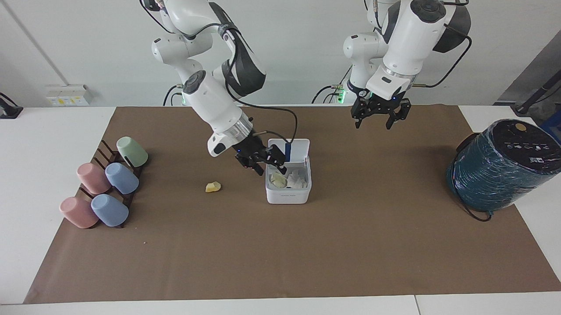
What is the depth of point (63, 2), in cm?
142.2
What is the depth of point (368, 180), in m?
1.020
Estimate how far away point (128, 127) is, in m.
1.152
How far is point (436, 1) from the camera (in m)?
0.519
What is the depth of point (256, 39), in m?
1.649
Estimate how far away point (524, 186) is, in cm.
80.1
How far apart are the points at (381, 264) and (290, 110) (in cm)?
72.7
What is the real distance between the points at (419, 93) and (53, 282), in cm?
231.0
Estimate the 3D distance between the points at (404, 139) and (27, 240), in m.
1.410
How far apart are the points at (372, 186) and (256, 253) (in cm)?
48.8
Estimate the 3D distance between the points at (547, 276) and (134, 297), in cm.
125.3
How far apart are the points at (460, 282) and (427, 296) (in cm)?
11.9
